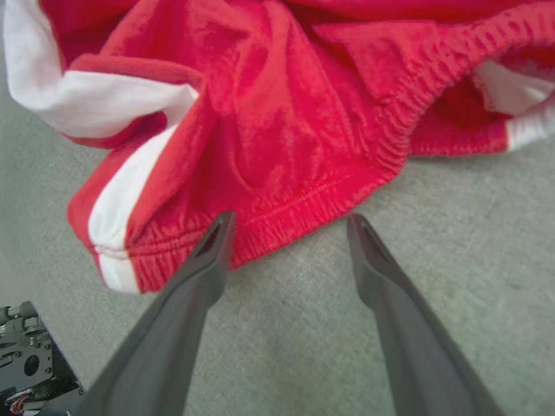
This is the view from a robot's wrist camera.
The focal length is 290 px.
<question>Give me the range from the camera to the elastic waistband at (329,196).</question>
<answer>0.107 metres.</answer>
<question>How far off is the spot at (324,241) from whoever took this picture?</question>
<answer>0.107 metres.</answer>
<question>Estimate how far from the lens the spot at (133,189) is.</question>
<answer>0.092 metres.</answer>
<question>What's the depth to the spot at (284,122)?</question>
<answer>0.109 metres.</answer>
